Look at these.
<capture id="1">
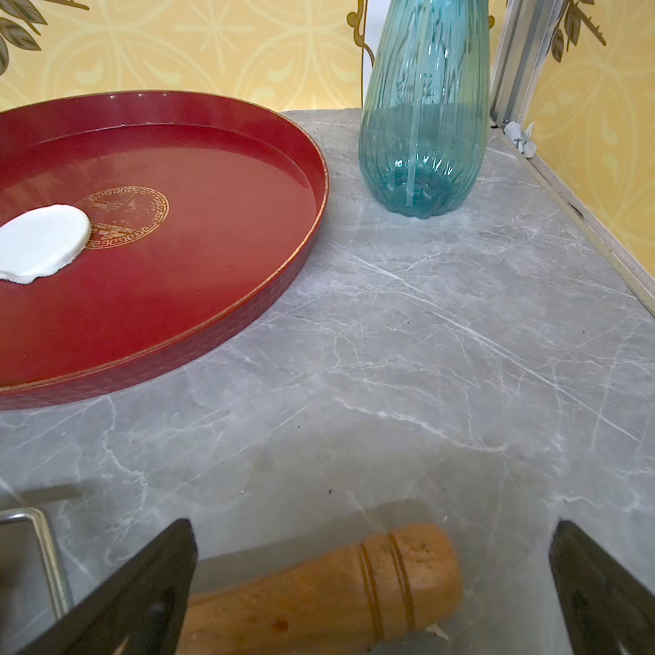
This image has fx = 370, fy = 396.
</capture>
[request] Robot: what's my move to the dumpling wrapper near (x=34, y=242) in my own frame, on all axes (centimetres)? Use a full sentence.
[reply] Go 21.4 centimeters to the left, 3.0 centimeters up and 16.8 centimeters forward.
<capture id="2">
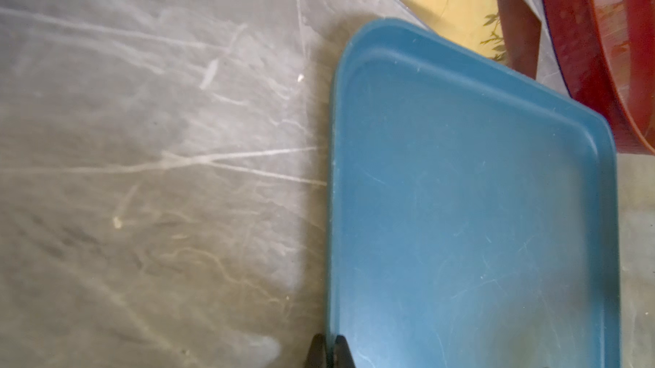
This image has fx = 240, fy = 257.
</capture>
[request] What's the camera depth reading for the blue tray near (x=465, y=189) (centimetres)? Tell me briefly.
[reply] 13.3 centimeters.
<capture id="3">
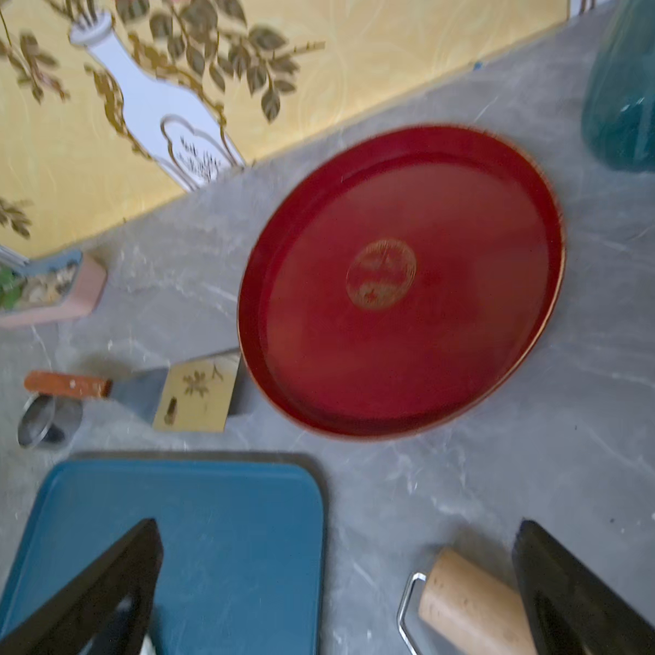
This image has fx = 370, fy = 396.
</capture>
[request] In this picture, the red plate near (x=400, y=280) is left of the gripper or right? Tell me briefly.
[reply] Looks like right.
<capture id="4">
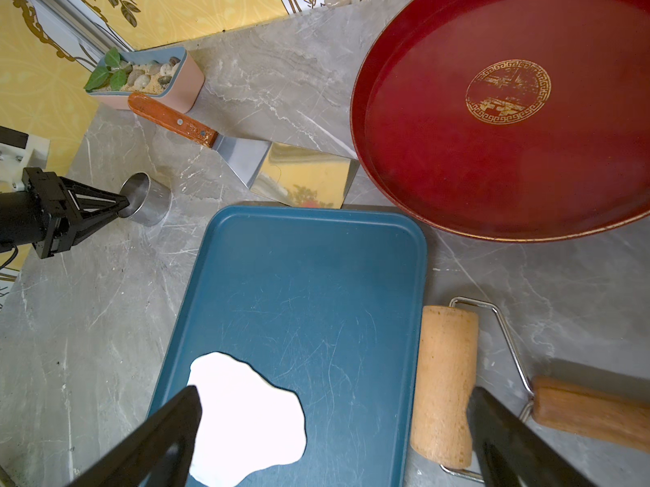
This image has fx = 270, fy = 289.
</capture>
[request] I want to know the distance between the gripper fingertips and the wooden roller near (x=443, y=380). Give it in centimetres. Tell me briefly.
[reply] 12.7 centimeters away.
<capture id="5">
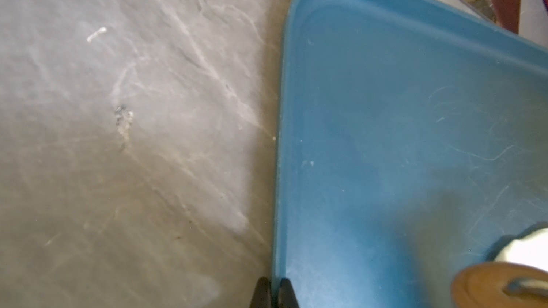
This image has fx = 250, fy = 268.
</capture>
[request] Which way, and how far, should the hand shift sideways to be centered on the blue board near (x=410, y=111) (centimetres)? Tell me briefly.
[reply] 7.3 centimeters to the right or so.
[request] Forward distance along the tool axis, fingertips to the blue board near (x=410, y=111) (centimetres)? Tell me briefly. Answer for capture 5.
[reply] 6.1 centimeters forward.
